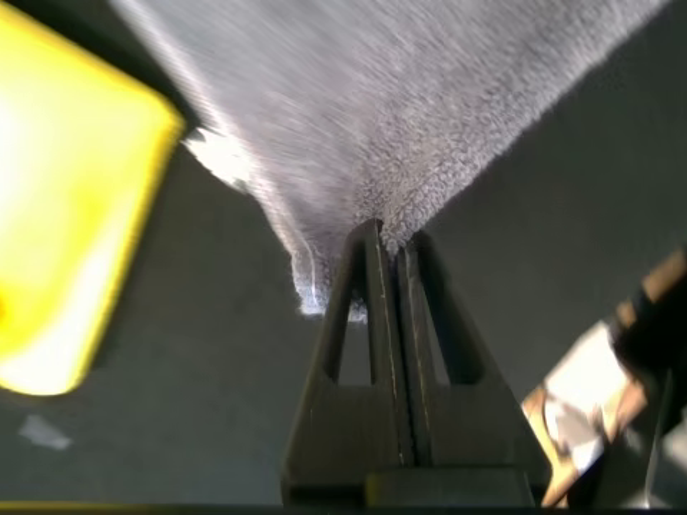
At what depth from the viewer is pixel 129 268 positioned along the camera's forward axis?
0.749 ft

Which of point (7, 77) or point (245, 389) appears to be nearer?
point (7, 77)

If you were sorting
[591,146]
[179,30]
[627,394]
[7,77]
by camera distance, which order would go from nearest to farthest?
[7,77], [179,30], [591,146], [627,394]

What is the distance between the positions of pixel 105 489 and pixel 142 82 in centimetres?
25.1

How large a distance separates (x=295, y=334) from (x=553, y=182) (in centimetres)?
14.5

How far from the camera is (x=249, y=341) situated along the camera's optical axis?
0.803ft

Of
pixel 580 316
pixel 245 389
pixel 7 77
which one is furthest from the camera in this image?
pixel 245 389

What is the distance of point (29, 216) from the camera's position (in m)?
0.162

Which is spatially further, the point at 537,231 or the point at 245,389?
the point at 245,389

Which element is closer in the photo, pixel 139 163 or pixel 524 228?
pixel 139 163

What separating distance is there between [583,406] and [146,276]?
0.276 metres

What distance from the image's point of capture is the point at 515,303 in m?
0.233

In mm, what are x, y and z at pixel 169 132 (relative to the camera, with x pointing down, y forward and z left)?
(-51, 189, 71)

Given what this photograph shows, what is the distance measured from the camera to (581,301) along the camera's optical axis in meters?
0.232

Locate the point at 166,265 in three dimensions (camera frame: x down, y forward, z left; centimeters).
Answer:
(0.4, 22.7, 8.7)

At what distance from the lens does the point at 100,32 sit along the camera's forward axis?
18.4 centimetres

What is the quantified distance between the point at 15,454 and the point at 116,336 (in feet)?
0.384

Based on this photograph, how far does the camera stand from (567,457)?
0.312m

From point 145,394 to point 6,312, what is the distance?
106 mm

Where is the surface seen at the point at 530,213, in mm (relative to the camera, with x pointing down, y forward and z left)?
(-20, 214, -87)

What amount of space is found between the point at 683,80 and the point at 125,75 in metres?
0.232

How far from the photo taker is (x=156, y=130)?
180 mm

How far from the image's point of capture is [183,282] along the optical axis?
0.231 metres
